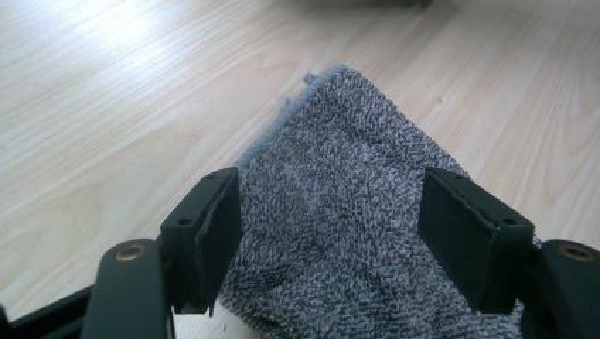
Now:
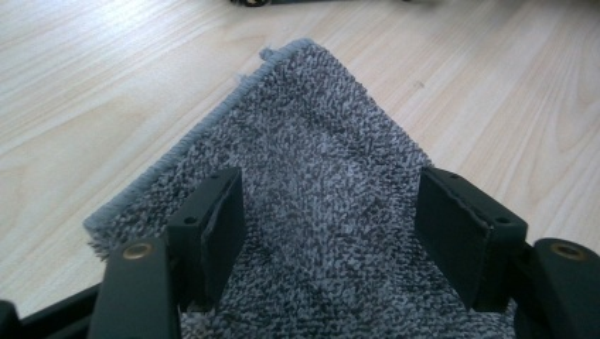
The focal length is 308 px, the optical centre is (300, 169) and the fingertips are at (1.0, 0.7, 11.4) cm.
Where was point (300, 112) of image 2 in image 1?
[342, 127]
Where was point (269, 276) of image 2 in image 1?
[326, 270]
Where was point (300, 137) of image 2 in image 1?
[344, 149]
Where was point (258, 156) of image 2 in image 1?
[308, 166]
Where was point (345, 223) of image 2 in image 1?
[393, 219]
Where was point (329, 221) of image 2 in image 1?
[378, 218]
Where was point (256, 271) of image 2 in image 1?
[314, 267]
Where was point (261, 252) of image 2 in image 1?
[316, 249]
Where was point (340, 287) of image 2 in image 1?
[395, 273]
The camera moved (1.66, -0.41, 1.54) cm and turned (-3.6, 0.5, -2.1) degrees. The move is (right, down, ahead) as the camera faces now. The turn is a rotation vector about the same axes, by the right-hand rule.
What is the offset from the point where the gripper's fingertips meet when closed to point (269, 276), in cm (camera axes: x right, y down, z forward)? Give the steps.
Same point in image 1: (326, 270)
Lens distortion: small
Corrected for the turn = (326, 270) rotated by (3.6, -0.5, 2.1) degrees = (320, 250)
Shift in x = 320 - 269 = 51 px
Pixels from centre = 320 - 300 = 20 px
Depth = (focal length * move right - pixels from centre * move ahead) / shift = (308 * 1.66 - 20 * 1.54) / 51 = (511.28 - 30.8) / 51 = 480.48 / 51 = 9.4 cm
Right of the camera = (x - centre x) * depth / focal length = (269 - 300) * 9.4 / 308 = -0.9 cm
Down from the camera = (y - centre y) * depth / focal length = (276 - 169) * 9.4 / 308 = 3.3 cm
Offset = (right, down, depth) - fingertips = (-0.9, 3.3, 9.4) - (1.0, 0.7, 11.4) = (-1.9, 2.6, -2.0) cm
Would the fingertips close on that exact spot? no
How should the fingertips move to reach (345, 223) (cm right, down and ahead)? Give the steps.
Same point in image 1: (393, 219)
Lens distortion: small
Corrected for the turn = (393, 219) rotated by (3.6, -0.5, 2.1) degrees = (388, 202)
Shift in x = 388 - 345 = 43 px
Pixels from centre = 388 - 300 = 88 px
Depth = (focal length * move right - pixels from centre * move ahead) / shift = (308 * 1.66 - 88 * 1.54) / 43 = (511.28 - 135.52) / 43 = 375.76 / 43 = 8.7 cm
Right of the camera = (x - centre x) * depth / focal length = (345 - 300) * 8.7 / 308 = 1.3 cm
Down from the camera = (y - centre y) * depth / focal length = (223 - 169) * 8.7 / 308 = 1.5 cm
Offset = (right, down, depth) - fingertips = (1.3, 1.5, 8.7) - (1.0, 0.7, 11.4) = (0.3, 0.8, -2.7) cm
Would the fingertips close on that exact spot? maybe
